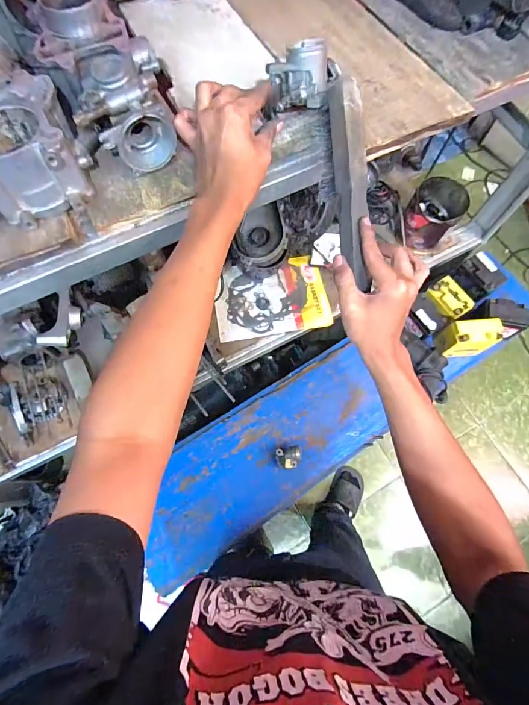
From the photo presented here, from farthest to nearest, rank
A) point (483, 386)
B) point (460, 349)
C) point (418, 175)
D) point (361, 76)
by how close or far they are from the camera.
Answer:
1. point (483, 386)
2. point (418, 175)
3. point (460, 349)
4. point (361, 76)

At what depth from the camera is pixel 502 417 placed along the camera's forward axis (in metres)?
1.39

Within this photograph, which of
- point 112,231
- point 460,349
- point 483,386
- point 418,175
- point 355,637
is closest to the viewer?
point 355,637

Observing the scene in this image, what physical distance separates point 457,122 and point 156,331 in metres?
0.46

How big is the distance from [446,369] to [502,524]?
0.70 m

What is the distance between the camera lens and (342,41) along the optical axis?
1.627 ft

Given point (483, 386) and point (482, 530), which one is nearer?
point (482, 530)

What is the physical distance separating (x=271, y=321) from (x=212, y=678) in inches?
32.02

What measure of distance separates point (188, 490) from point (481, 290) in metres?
0.93

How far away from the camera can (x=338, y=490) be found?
1.28 metres

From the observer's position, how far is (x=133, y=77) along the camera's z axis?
35.2cm

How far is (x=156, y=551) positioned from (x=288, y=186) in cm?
79.5

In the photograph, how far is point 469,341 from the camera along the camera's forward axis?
0.89 m

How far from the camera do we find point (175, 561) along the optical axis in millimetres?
794

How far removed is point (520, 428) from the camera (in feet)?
4.51

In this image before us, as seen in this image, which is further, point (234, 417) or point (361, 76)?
point (234, 417)

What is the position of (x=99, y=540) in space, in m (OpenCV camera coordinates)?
(-0.107, 0.122, 0.230)

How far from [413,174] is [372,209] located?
0.26m

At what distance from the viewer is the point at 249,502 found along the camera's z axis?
846 mm

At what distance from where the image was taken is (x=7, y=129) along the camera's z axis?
1.163ft

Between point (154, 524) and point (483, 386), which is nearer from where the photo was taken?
point (154, 524)

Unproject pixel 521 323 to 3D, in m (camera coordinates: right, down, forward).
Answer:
(0.666, -0.074, 0.918)

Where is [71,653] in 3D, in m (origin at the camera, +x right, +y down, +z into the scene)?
(-0.102, 0.160, 0.188)
